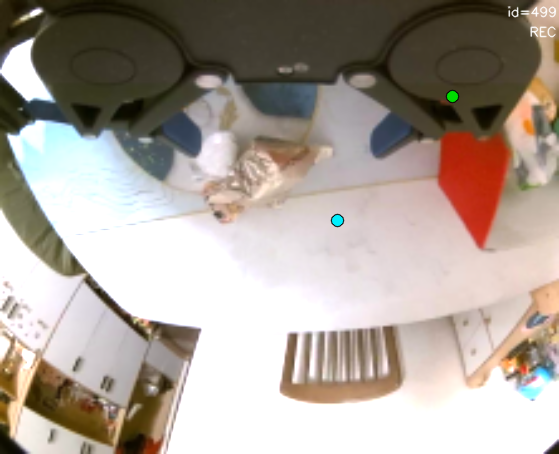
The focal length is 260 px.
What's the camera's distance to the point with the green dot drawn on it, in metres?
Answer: The depth of the point with the green dot drawn on it is 0.057 meters.
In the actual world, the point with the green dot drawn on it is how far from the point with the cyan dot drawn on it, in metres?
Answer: Between the point with the green dot drawn on it and the point with the cyan dot drawn on it, the distance is 0.247 meters.
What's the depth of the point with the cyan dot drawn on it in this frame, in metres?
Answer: The depth of the point with the cyan dot drawn on it is 0.300 meters.
